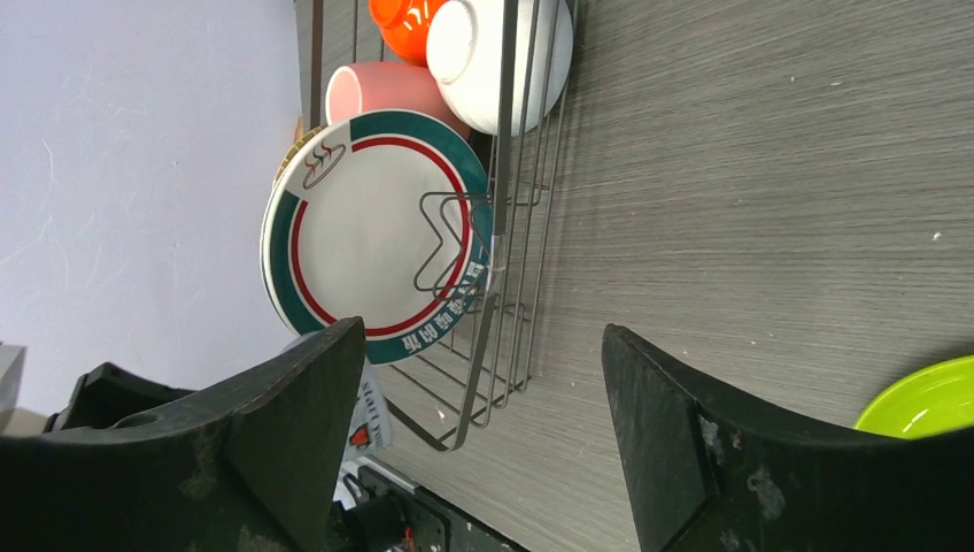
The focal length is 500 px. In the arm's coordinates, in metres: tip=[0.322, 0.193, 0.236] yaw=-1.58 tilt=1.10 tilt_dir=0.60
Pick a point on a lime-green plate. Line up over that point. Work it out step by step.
Lime-green plate: pixel (925, 405)
Going straight down, the gripper lands at: (761, 292)
Gap right in the image ≈ 0.078 m
Gap up in the image ≈ -0.048 m
Image right, in the arm's axes = (cos(yaw), sin(yaw)) = (cos(-1.58), sin(-1.58)) = (-0.009, -1.000)
Image up, in the arm's axes = (-sin(yaw), cos(yaw)) = (1.000, -0.009)
Move = gap right * image right + gap up * image up = 0.078 * (-0.009, -1.000) + (-0.048) * (1.000, -0.009) = (-0.049, -0.078) m
Target = tip + move = (0.322, 0.193) + (-0.049, -0.078) = (0.273, 0.115) m
Distance to move = sqrt((-0.049)^2 + (-0.078)^2) = 0.092 m
Lined up to begin with (within 0.02 m)? 0.092 >= 0.02, so no
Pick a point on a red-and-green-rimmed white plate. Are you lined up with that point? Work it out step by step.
Red-and-green-rimmed white plate: pixel (349, 240)
Going straight down, the gripper lands at: (761, 292)
Gap right in the image ≈ -0.238 m
Gap up in the image ≈ 0.030 m
Image right, in the arm's axes = (cos(yaw), sin(yaw)) = (cos(-1.58), sin(-1.58)) = (-0.009, -1.000)
Image up, in the arm's axes = (-sin(yaw), cos(yaw)) = (1.000, -0.009)
Move = gap right * image right + gap up * image up = -0.238 * (-0.009, -1.000) + 0.030 * (1.000, -0.009) = (0.032, 0.238) m
Target = tip + move = (0.322, 0.193) + (0.032, 0.238) = (0.354, 0.431) m
Distance to move = sqrt(0.032^2 + 0.238^2) = 0.240 m
Lined up (within 0.02 m)? 0.240 >= 0.02, so no
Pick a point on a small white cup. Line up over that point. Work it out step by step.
Small white cup: pixel (464, 39)
Going straight down, the gripper lands at: (761, 292)
Gap right in the image ≈ -0.156 m
Gap up in the image ≈ 0.166 m
Image right, in the arm's axes = (cos(yaw), sin(yaw)) = (cos(-1.58), sin(-1.58)) = (-0.009, -1.000)
Image up, in the arm's axes = (-sin(yaw), cos(yaw)) = (1.000, -0.009)
Move = gap right * image right + gap up * image up = -0.156 * (-0.009, -1.000) + 0.166 * (1.000, -0.009) = (0.167, 0.155) m
Target = tip + move = (0.322, 0.193) + (0.167, 0.155) = (0.489, 0.348) m
Distance to move = sqrt(0.167^2 + 0.155^2) = 0.228 m
Lined up to begin with (within 0.02 m)? 0.228 >= 0.02, so no
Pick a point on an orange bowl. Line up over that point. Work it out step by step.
Orange bowl: pixel (400, 33)
Going straight down, the gripper lands at: (761, 292)
Gap right in the image ≈ -0.261 m
Gap up in the image ≈ 0.207 m
Image right, in the arm's axes = (cos(yaw), sin(yaw)) = (cos(-1.58), sin(-1.58)) = (-0.009, -1.000)
Image up, in the arm's axes = (-sin(yaw), cos(yaw)) = (1.000, -0.009)
Move = gap right * image right + gap up * image up = -0.261 * (-0.009, -1.000) + 0.207 * (1.000, -0.009) = (0.209, 0.259) m
Target = tip + move = (0.322, 0.193) + (0.209, 0.259) = (0.531, 0.452) m
Distance to move = sqrt(0.209^2 + 0.259^2) = 0.333 m
Lined up to begin with (within 0.02 m)? 0.333 >= 0.02, so no
